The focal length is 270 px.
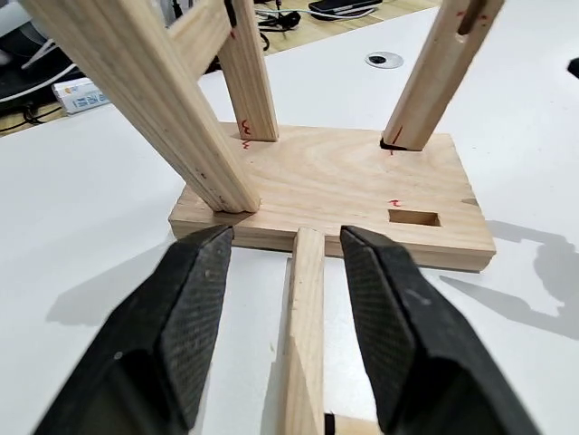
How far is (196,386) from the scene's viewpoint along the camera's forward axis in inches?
2.65

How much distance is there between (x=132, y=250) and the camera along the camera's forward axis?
0.225 metres

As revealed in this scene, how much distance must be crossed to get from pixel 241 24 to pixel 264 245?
164 mm

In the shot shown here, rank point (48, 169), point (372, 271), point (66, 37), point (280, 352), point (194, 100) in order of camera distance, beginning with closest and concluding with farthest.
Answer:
point (372, 271) < point (66, 37) < point (194, 100) < point (280, 352) < point (48, 169)

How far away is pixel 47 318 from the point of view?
0.192m

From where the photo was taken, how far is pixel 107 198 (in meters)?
0.262

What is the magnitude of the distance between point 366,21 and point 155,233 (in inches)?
23.70

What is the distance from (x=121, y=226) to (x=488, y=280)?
298mm

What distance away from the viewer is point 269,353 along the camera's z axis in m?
0.174

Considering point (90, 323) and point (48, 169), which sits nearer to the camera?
point (90, 323)

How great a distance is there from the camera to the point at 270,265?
214 mm

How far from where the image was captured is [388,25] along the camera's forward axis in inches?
20.61

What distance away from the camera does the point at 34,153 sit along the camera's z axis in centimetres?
30.8

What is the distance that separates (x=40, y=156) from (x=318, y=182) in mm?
314

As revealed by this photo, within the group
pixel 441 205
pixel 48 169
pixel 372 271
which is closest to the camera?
pixel 372 271

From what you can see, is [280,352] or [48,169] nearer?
[280,352]

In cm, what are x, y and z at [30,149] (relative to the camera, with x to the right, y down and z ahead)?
(-29.6, -8.6, 31.2)

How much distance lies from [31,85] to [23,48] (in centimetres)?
8.1

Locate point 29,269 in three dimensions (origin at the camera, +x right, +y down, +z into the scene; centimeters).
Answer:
(-20.5, 3.6, 21.6)

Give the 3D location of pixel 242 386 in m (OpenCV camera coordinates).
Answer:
(-0.027, 0.096, 0.164)

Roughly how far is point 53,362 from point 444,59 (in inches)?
13.30

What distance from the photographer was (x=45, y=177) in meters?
0.283

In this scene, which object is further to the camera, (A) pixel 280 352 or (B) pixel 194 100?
(A) pixel 280 352
